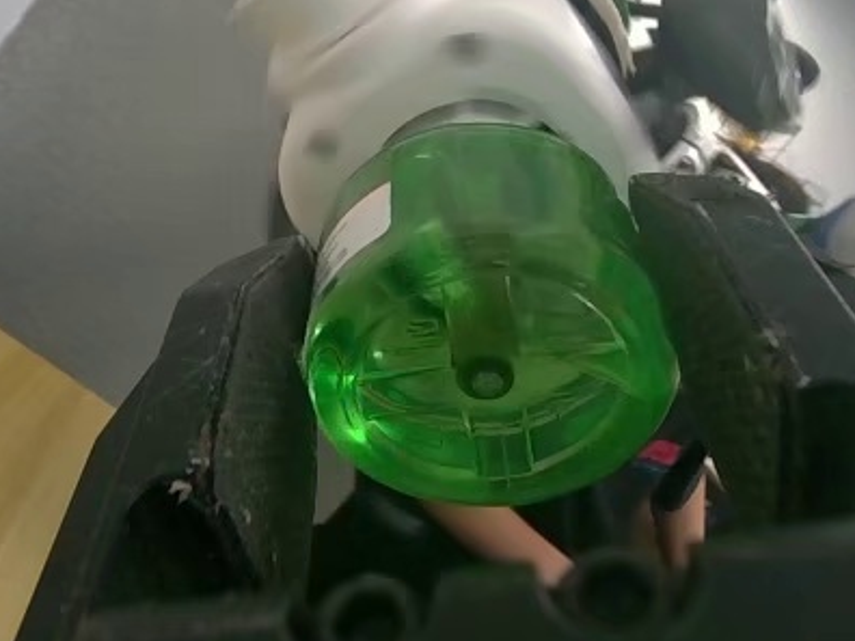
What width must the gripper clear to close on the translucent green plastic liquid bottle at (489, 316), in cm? 4.0 centimetres
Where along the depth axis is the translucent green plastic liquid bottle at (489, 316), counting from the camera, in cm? 9.6 centimetres
